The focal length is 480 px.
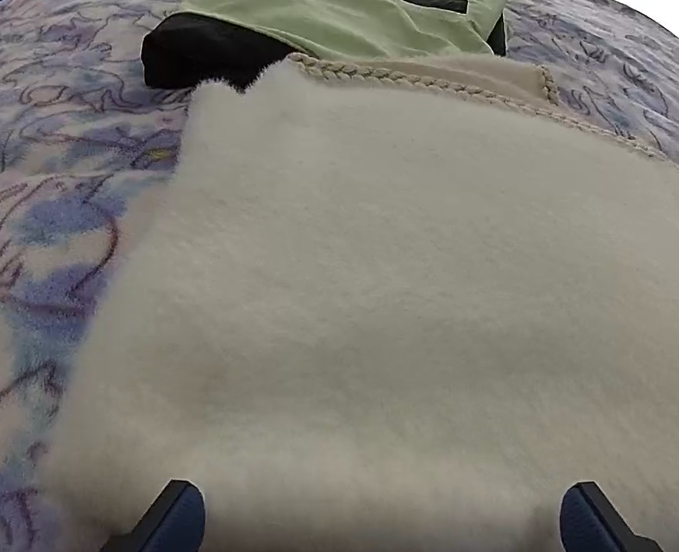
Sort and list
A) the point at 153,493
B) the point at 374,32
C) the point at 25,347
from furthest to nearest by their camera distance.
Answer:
the point at 374,32 → the point at 25,347 → the point at 153,493

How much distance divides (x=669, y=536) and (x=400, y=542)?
0.287 feet

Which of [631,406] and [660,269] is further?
[660,269]

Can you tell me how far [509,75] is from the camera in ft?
1.010

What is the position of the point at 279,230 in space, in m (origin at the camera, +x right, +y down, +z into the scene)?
(-0.023, -0.018, 0.181)

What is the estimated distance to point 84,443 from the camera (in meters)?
0.117

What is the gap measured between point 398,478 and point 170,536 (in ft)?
0.211

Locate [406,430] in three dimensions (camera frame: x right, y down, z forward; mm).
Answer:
(19, 44, 130)

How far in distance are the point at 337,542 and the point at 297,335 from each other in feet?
0.217

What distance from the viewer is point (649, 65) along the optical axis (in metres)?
0.572

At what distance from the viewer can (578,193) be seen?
215 millimetres

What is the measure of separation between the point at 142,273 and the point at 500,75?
0.901 feet

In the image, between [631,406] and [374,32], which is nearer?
[631,406]

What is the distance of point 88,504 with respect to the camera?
0.111 meters

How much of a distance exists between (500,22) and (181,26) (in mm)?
270

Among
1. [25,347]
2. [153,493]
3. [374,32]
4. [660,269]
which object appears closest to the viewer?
[153,493]

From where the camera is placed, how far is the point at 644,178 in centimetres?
24.7

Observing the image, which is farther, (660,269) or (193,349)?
(660,269)

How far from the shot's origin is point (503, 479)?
0.388 feet

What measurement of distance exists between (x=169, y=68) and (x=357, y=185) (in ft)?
0.677

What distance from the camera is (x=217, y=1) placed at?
13.68 inches

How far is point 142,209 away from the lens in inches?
8.57

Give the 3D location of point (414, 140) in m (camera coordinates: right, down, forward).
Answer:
(0.037, -0.070, 0.236)
